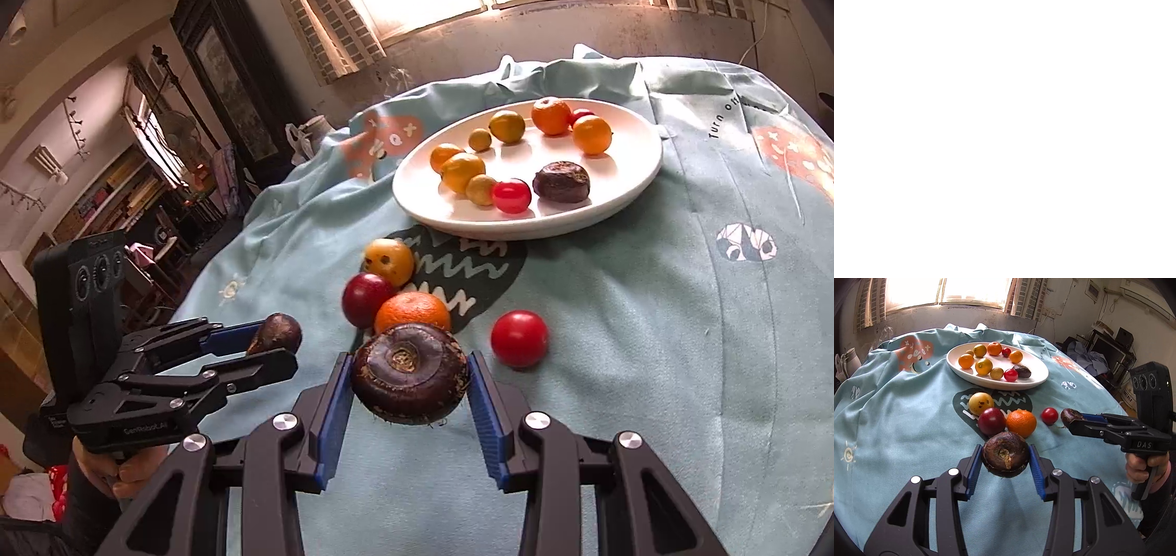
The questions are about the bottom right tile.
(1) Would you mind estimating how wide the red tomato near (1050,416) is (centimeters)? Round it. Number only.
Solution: 3
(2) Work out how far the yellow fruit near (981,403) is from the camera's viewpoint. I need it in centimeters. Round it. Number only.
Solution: 19
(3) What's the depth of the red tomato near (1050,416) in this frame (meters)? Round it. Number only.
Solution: 0.22
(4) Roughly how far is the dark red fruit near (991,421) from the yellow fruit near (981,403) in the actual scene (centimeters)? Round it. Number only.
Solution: 3
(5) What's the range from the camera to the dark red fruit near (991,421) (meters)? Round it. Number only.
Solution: 0.17
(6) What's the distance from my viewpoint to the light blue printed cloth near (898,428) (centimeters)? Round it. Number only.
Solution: 15
